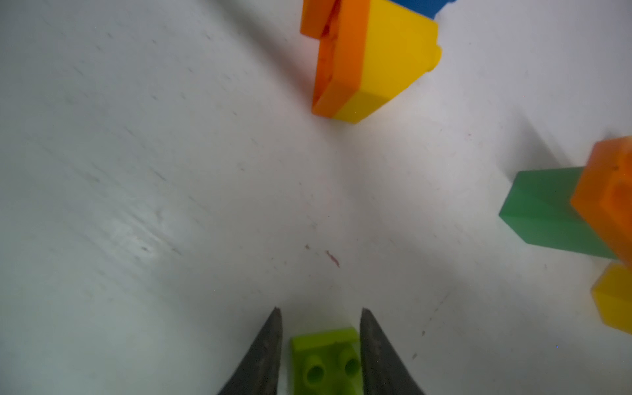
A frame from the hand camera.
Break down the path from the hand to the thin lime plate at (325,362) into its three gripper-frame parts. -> 0.1 in right / 0.5 in down / 0.3 in back
